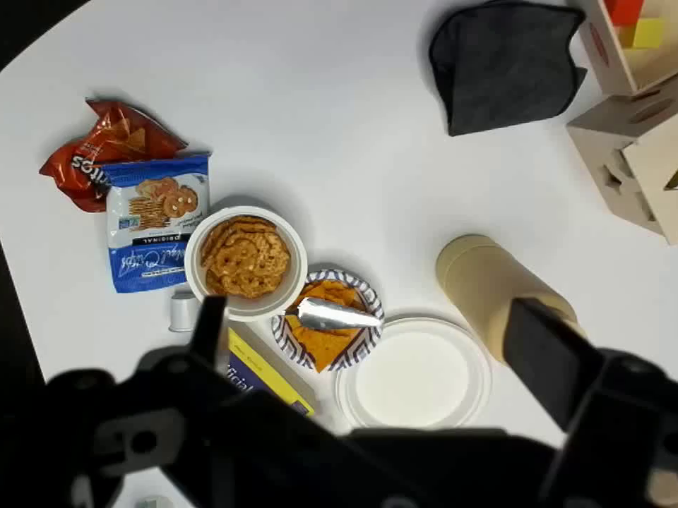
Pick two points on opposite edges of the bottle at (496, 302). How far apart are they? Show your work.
Real size ≈ 8.7 cm
Opposite edges: (468, 324), (534, 274)
Size in pixels = √((534 - 468)² + (324 - 274)²) = 83 px
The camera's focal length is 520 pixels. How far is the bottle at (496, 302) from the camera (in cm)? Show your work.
Depth = focal length · real size / size in pixels = 520 · 8.7 / 83 = 54.5 cm
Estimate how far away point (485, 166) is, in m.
0.654
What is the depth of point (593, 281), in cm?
70.2
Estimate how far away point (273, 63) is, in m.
0.622
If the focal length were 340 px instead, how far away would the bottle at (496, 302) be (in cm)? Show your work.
Depth = focal length · real size / size in pixels = 340 · 8.7 / 83 = 35.6 cm
